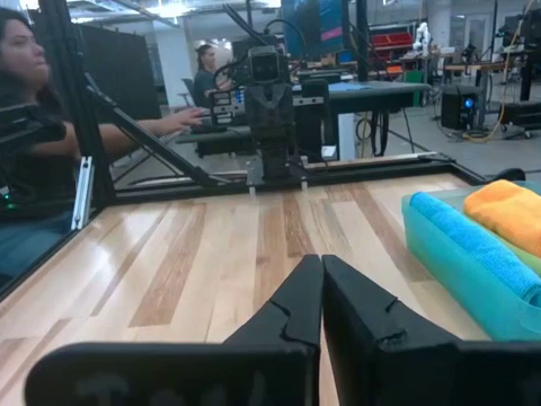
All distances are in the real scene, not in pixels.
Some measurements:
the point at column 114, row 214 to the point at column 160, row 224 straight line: 14.3cm
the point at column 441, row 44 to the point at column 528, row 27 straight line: 88.9cm
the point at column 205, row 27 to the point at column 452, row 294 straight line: 384.9cm
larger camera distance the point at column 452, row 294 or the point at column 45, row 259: the point at column 45, row 259
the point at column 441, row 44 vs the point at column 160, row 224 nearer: the point at column 160, row 224
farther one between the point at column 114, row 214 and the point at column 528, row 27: the point at column 528, row 27
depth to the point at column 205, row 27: 365.8cm
